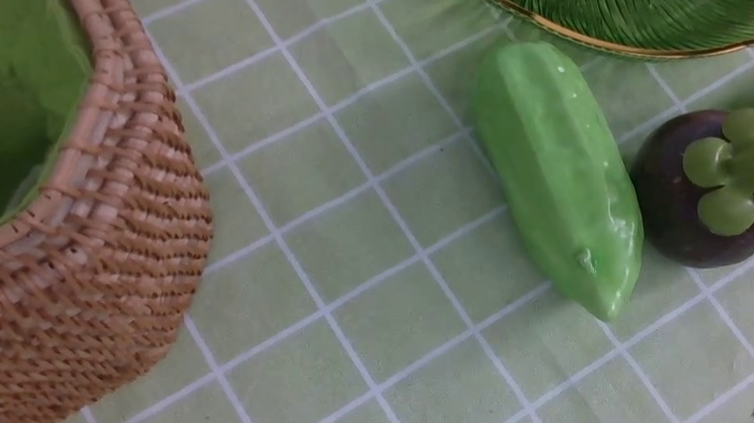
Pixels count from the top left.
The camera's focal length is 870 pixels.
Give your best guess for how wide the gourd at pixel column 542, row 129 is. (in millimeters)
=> Approximately 48 mm.
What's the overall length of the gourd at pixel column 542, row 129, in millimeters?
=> Around 118 mm long.
